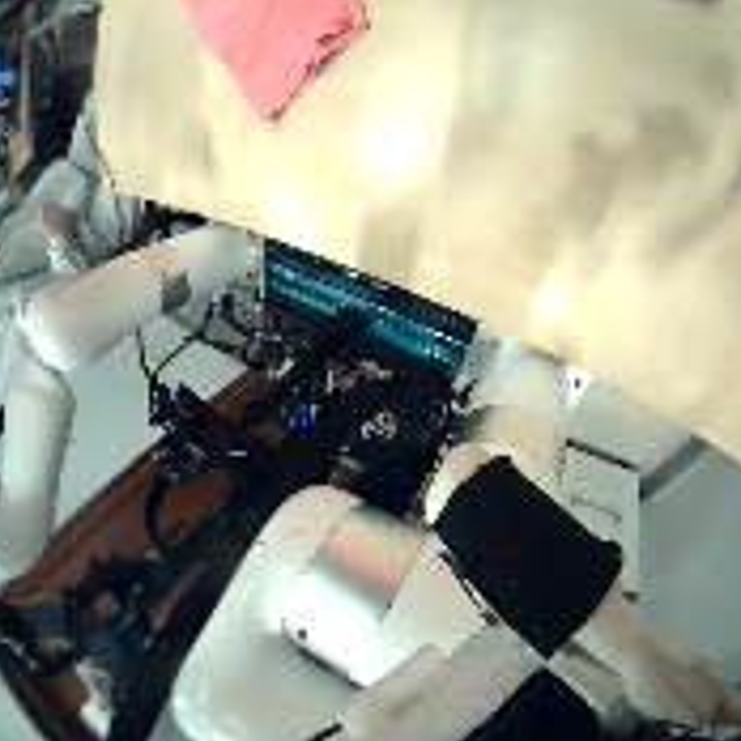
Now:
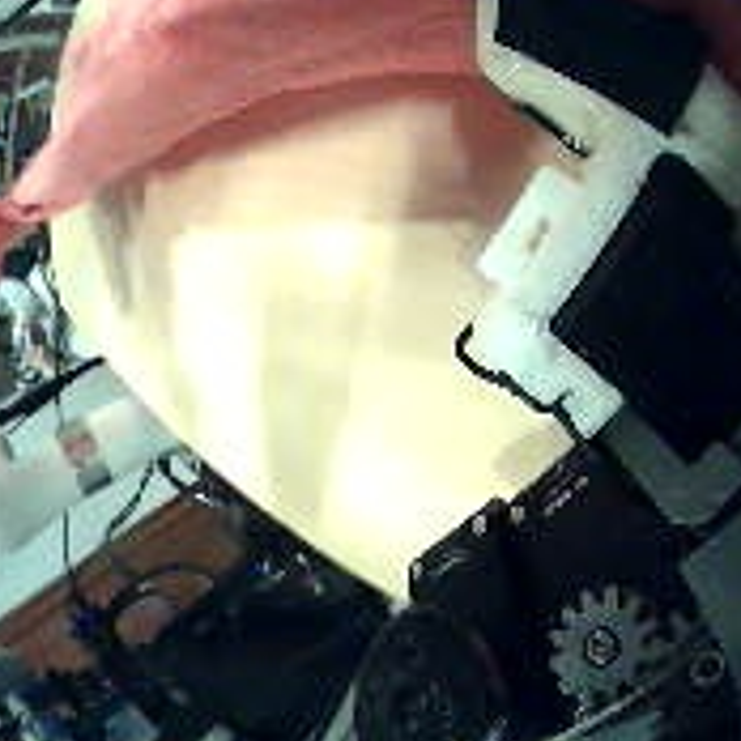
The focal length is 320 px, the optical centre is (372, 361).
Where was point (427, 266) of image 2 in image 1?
[502, 35]
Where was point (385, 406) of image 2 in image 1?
[478, 117]
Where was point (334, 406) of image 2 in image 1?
[440, 128]
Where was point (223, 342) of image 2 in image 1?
[344, 110]
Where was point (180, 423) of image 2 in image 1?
[273, 216]
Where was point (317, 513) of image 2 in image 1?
[412, 241]
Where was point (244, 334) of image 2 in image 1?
[368, 96]
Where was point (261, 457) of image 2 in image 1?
[365, 204]
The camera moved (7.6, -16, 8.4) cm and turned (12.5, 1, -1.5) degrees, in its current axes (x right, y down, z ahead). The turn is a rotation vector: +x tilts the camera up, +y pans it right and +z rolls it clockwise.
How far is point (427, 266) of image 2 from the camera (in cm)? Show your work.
Same point in image 1: (502, 35)
Lens distortion: too large to triangulate
Depth ≈ 12.1 cm
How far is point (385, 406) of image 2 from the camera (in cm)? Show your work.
Same point in image 1: (478, 117)
Lens distortion: too large to triangulate
Depth ≈ 15.6 cm
